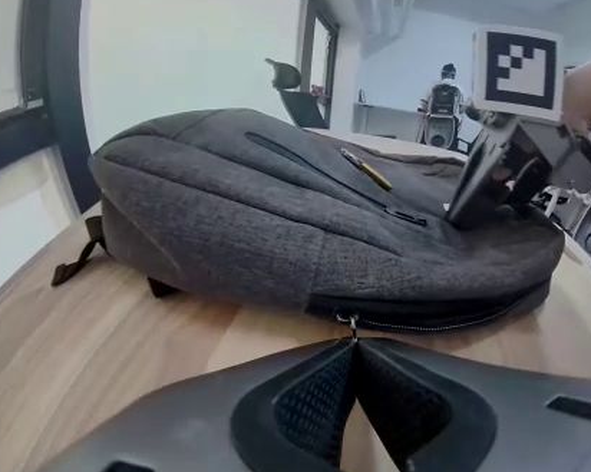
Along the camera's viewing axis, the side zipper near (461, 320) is 10.6 cm out.
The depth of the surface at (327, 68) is 199.5 cm.
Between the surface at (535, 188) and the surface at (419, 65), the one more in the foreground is the surface at (535, 188).
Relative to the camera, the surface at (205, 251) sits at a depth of 12.7 cm.
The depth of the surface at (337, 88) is 217.1 cm.
